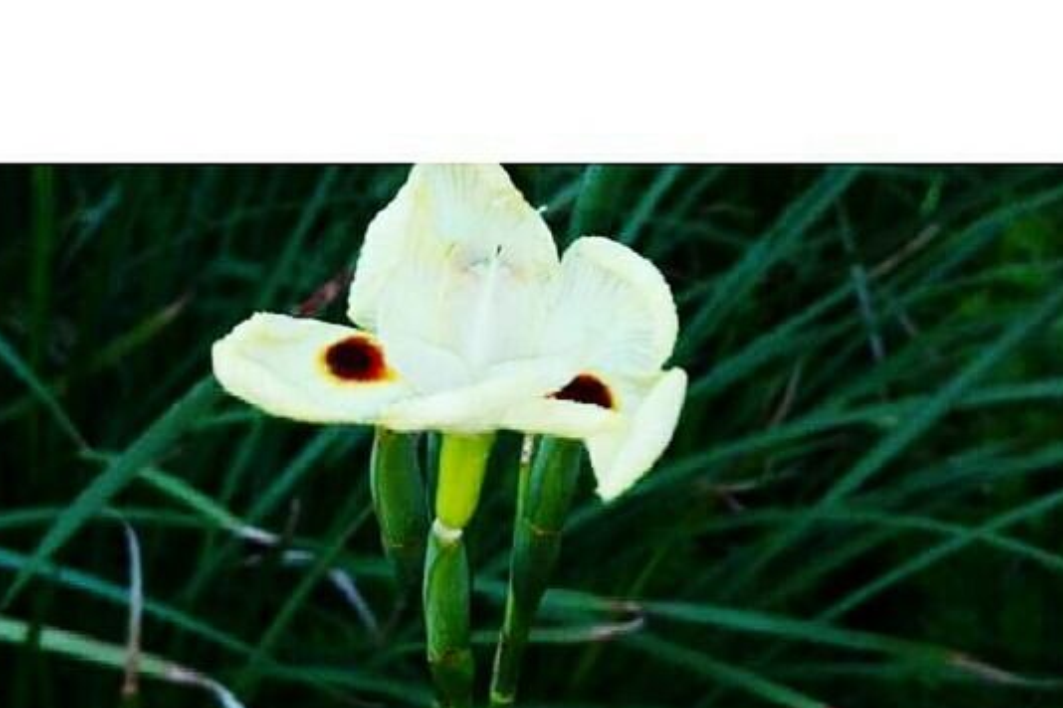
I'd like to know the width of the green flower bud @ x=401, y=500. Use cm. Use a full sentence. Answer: The width of the green flower bud @ x=401, y=500 is 0.7 centimeters.
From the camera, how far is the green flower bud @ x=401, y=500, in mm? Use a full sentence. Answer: The green flower bud @ x=401, y=500 lies at roughly 456 millimeters from the camera.
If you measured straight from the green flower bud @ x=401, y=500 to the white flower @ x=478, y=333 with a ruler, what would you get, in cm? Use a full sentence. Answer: Measured point to point, the green flower bud @ x=401, y=500 and the white flower @ x=478, y=333 are 3.4 centimeters apart.
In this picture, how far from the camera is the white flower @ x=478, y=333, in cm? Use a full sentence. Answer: In camera coordinates, the white flower @ x=478, y=333 has a depth of 47.6 centimeters.
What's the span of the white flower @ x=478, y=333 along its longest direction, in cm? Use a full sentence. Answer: Based on the photo, the length of the white flower @ x=478, y=333 is estimated at 6.1 centimeters.
